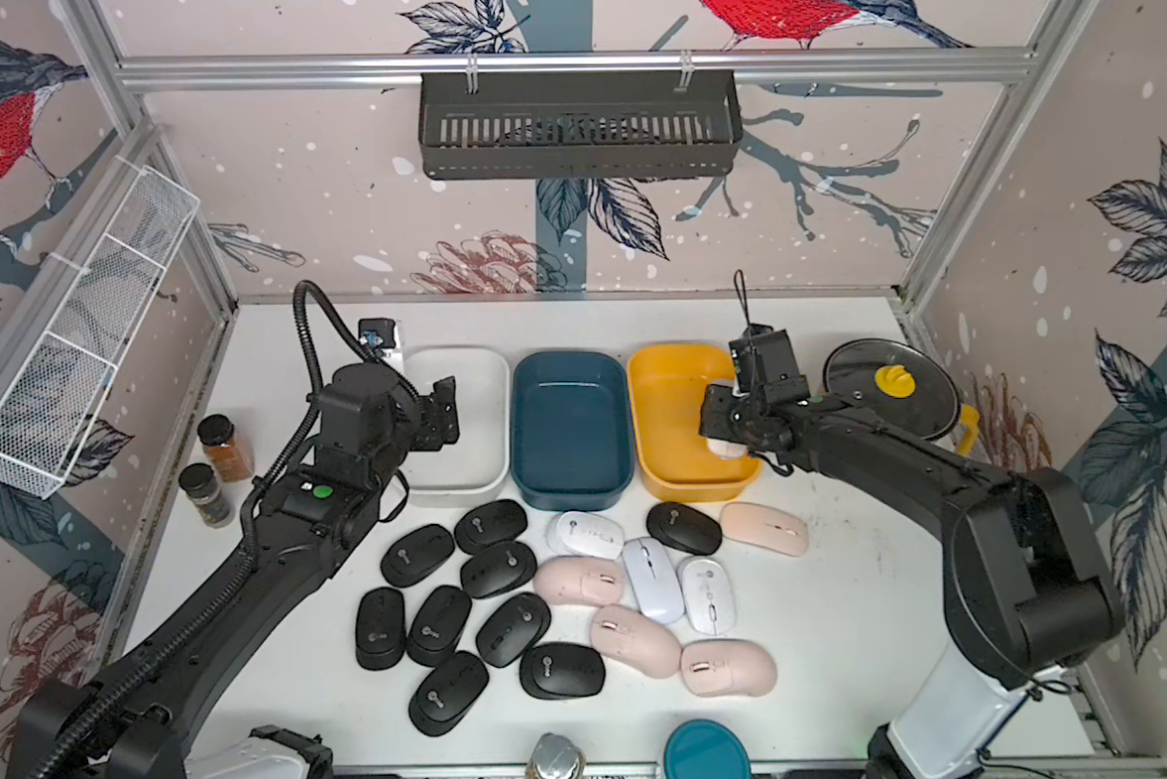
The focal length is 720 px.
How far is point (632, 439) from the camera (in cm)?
96.3
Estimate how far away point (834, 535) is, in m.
0.950
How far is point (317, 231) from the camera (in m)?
1.188
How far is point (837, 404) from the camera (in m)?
0.695
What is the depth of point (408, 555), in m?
0.908
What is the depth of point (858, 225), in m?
1.177
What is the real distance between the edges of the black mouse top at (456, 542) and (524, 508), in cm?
10.0
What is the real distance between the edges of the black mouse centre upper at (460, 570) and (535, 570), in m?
0.095
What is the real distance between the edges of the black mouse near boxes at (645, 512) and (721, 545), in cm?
10.6
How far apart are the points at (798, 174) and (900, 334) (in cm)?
33.0
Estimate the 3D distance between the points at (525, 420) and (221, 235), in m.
0.593
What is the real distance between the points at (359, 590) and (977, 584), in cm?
67.9
